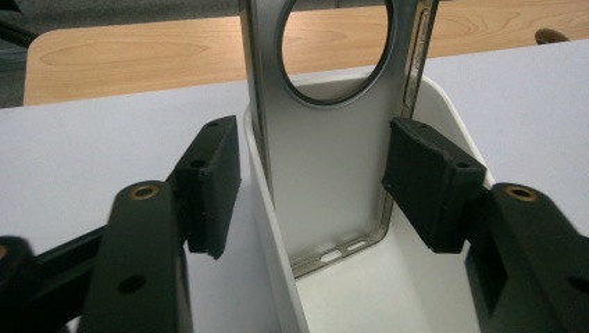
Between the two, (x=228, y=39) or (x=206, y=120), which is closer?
(x=206, y=120)

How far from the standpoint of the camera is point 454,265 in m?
0.151

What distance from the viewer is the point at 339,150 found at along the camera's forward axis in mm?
150

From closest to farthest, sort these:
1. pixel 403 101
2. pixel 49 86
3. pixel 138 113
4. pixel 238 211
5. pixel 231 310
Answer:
pixel 403 101, pixel 231 310, pixel 238 211, pixel 138 113, pixel 49 86

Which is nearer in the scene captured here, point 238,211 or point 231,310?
point 231,310

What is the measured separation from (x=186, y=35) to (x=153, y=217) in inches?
10.50

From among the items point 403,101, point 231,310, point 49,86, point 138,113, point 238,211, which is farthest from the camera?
point 49,86

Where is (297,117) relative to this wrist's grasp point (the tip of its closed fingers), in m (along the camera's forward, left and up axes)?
(0.022, 0.003, 0.017)

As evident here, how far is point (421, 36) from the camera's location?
12.8 centimetres

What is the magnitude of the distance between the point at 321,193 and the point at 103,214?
0.138 m

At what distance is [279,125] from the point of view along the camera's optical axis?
0.128 meters

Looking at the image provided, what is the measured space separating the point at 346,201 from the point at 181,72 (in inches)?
7.53

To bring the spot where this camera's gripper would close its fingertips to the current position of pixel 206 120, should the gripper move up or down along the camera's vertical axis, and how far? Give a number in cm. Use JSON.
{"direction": "up", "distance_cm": 3.1}

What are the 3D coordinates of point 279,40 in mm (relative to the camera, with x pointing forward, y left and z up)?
(107, 5, 45)

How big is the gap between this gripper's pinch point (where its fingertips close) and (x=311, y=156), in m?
0.038

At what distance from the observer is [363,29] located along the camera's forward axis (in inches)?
12.74

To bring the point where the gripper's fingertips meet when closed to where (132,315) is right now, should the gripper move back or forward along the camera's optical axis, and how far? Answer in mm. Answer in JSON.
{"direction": "back", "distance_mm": 59}

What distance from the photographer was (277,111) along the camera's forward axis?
12.3 cm

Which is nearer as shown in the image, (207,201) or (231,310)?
(207,201)

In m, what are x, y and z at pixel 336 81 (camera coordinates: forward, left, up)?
(0.134, -0.019, 0.038)

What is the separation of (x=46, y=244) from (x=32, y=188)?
0.131ft

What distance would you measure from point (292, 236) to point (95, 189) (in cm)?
13.2

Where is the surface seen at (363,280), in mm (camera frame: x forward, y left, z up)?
(191, -43, -73)

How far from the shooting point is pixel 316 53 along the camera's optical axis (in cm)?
29.9

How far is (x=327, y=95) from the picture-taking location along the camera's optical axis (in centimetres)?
13.5

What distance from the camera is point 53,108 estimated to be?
214 mm

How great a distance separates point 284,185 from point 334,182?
3.0 cm
